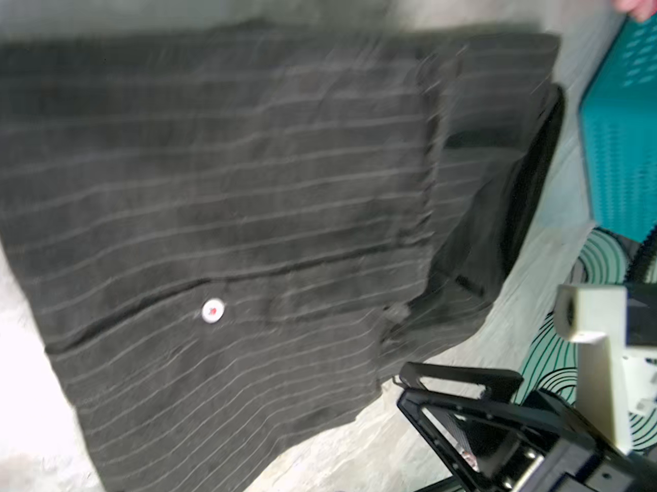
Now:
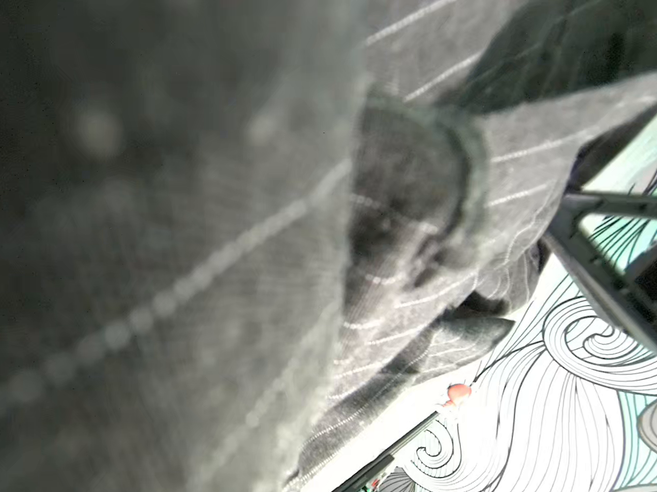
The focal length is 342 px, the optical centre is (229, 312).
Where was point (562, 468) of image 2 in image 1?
out of view
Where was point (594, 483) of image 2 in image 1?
out of view
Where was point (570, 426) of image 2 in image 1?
hidden
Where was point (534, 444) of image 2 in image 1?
out of view
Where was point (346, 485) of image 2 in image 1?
out of view
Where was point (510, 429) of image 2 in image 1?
out of view
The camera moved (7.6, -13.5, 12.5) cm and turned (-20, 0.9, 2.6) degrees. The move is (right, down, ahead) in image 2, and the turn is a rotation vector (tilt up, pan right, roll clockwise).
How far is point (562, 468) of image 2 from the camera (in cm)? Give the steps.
Match in image 1: out of view, so can't triangulate
Depth by eye ≈ 56.9 cm
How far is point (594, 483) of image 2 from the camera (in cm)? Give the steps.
Match in image 1: out of view, so can't triangulate
Depth by eye ≈ 54.2 cm
